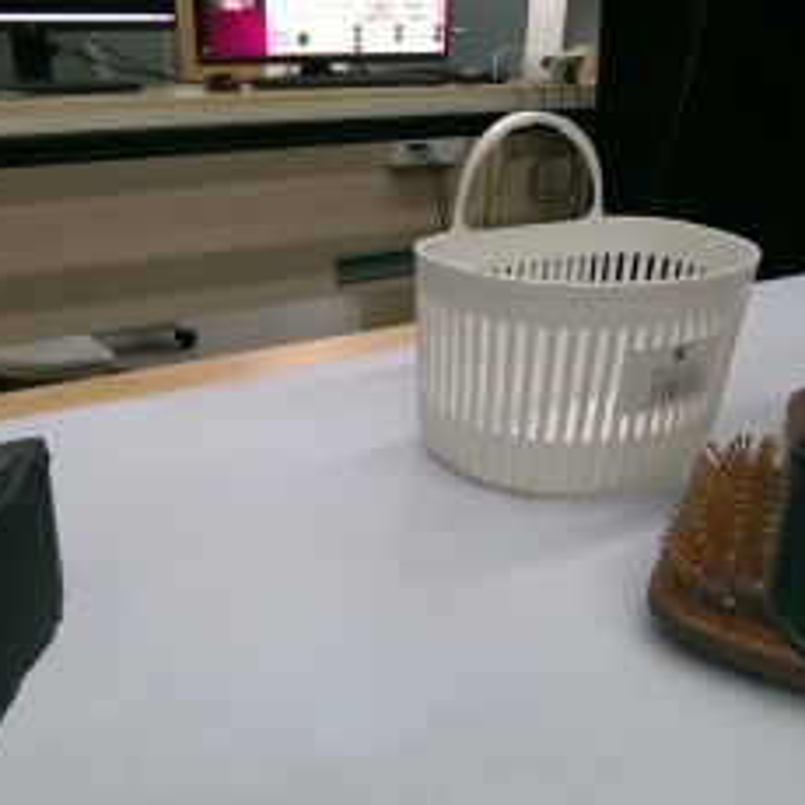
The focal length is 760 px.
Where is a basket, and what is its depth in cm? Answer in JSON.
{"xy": [582, 351], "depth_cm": 30.5}
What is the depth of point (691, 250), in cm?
39.1
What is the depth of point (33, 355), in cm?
197.5
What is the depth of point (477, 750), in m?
0.218
